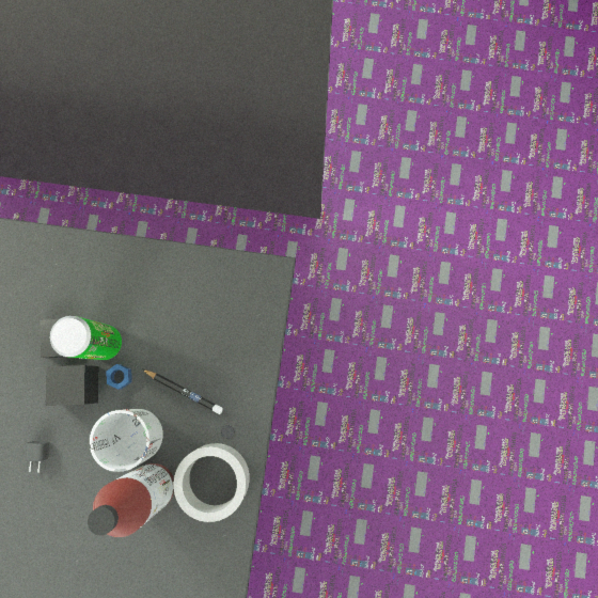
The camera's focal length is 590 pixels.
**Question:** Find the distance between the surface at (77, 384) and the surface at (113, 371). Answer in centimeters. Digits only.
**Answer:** 6

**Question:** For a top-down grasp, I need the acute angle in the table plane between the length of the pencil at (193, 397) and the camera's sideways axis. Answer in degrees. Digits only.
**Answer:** 27

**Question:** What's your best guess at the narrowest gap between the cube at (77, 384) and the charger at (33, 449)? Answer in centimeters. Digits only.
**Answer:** 6

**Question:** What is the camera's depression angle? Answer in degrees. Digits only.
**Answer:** 82

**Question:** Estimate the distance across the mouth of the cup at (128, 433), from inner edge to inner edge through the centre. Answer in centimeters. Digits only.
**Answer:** 7

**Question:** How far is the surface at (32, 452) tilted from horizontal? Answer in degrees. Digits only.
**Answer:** 1

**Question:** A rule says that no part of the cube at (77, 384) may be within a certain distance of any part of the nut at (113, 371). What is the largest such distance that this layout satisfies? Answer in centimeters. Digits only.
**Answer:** 2

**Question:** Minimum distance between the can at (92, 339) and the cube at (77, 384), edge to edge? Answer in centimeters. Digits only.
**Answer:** 1

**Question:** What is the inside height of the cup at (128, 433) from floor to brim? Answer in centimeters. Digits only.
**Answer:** 7

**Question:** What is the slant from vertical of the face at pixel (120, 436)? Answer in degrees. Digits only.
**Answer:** 90

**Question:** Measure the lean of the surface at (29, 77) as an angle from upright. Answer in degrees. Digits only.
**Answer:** 0

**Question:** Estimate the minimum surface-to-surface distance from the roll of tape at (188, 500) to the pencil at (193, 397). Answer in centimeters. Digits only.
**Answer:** 4

